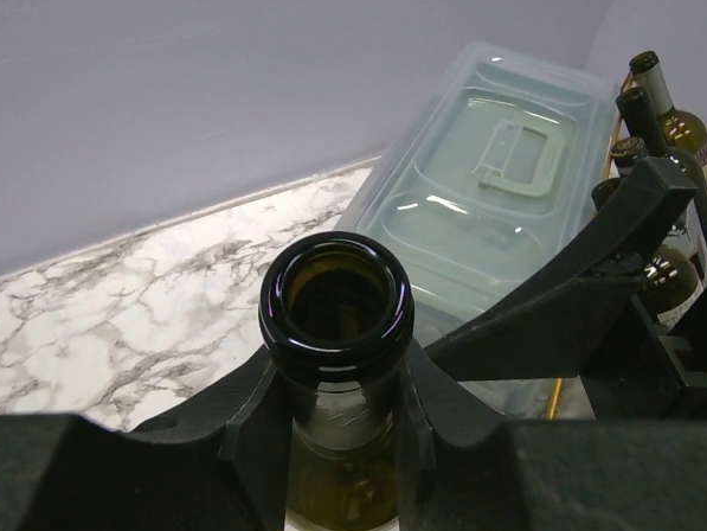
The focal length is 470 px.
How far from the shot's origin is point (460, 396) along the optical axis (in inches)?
3.52

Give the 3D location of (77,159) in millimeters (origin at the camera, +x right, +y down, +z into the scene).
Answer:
(-316, -121, 539)

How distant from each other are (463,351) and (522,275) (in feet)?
0.575

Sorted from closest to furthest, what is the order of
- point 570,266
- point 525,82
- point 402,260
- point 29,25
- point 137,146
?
point 570,266 → point 402,260 → point 29,25 → point 525,82 → point 137,146

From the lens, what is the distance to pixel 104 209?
1.963ft

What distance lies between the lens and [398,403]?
84mm

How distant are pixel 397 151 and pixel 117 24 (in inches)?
12.03

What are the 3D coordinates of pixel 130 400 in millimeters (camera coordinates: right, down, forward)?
(-233, 141, 485)

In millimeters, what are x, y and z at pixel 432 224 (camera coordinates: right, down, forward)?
(63, -32, 368)

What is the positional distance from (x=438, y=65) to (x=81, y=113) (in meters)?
0.485

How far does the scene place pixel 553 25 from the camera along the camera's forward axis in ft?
2.503

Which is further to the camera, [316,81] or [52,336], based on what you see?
[316,81]

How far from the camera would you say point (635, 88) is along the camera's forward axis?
1.563 feet

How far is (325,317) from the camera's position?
0.117m

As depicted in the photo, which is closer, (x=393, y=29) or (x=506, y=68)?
(x=506, y=68)

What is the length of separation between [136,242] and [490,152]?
46.4 cm

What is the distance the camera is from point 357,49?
617mm

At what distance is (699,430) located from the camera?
35mm

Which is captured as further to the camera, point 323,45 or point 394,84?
point 394,84

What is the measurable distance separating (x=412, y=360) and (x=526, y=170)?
0.355m

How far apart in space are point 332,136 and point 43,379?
1.568 ft

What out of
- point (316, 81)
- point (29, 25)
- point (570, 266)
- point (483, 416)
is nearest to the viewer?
point (483, 416)

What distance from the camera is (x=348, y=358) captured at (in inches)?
3.48
